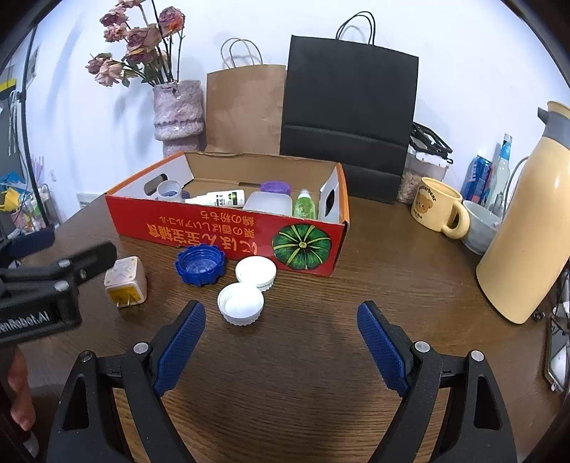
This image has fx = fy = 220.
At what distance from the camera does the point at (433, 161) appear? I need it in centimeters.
It's roughly 33.9 centimeters from the lens.
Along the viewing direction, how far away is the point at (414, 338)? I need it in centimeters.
It's about 16.8 centimeters away.
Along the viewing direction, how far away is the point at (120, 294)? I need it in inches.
I'd estimate 6.5 inches.
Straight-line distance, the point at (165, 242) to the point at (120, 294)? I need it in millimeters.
Close to 102 millimeters.
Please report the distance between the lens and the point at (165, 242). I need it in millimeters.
253 millimeters or so.
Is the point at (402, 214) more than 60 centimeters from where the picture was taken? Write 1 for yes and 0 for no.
0
